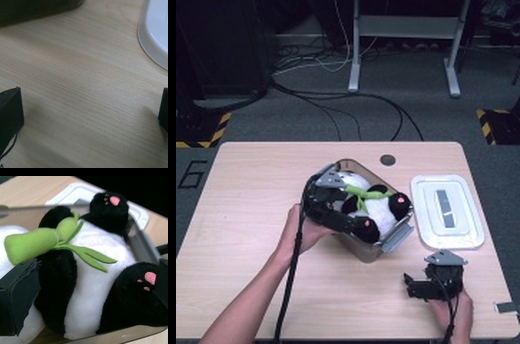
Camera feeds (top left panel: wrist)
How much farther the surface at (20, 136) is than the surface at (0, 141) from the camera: 3.1 centimetres.
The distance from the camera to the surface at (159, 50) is 11.7 centimetres.
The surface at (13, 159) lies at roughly 8.8 centimetres from the camera.
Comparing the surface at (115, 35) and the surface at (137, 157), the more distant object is the surface at (115, 35).
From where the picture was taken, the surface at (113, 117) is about 10.2 centimetres away.
